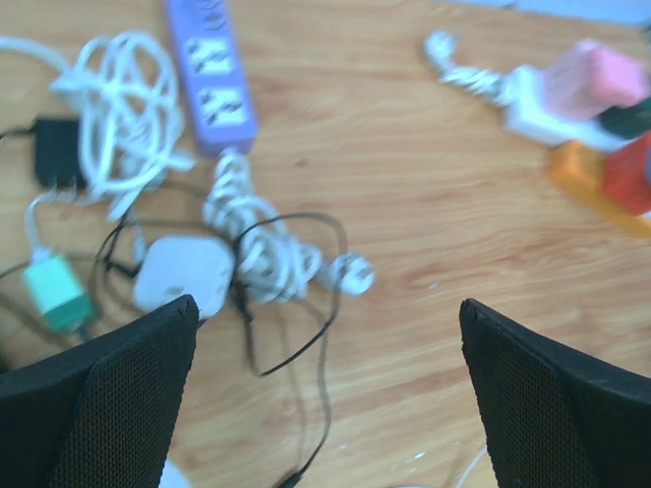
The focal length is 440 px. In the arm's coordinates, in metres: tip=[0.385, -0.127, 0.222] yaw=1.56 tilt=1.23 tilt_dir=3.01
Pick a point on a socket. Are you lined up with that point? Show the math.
Socket: pixel (204, 43)
Spot straight below the gripper: (238, 357)
Gap right in the image ≈ -0.057 m
Gap up in the image ≈ 0.257 m
Image right, in the arm's axes = (cos(yaw), sin(yaw)) = (cos(1.56), sin(1.56)) = (0.011, 1.000)
Image up, in the arm's axes = (-sin(yaw), cos(yaw)) = (-1.000, 0.011)
Move = gap right × image right + gap up × image up = -0.057 × (0.011, 1.000) + 0.257 × (-1.000, 0.011) = (-0.258, -0.054) m
Target = tip + move = (0.385, -0.127) + (-0.258, -0.054) = (0.127, -0.181) m
Distance to move = √((-0.258)² + (-0.054)²) = 0.264 m
Lined up (within 0.02 m)? 0.264 ≥ 0.02, so no
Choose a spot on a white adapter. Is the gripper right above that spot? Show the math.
White adapter: pixel (186, 268)
Spot straight below the gripper: (238, 357)
Gap right in the image ≈ -0.047 m
Gap up in the image ≈ 0.057 m
Image right, in the arm's axes = (cos(yaw), sin(yaw)) = (cos(1.56), sin(1.56)) = (0.011, 1.000)
Image up, in the arm's axes = (-sin(yaw), cos(yaw)) = (-1.000, 0.011)
Move = gap right × image right + gap up × image up = -0.047 × (0.011, 1.000) + 0.057 × (-1.000, 0.011) = (-0.058, -0.046) m
Target = tip + move = (0.385, -0.127) + (-0.058, -0.046) = (0.327, -0.173) m
Distance to move = √((-0.058)² + (-0.046)²) = 0.074 m
Lined up (within 0.02 m)? 0.074 ≥ 0.02, so no
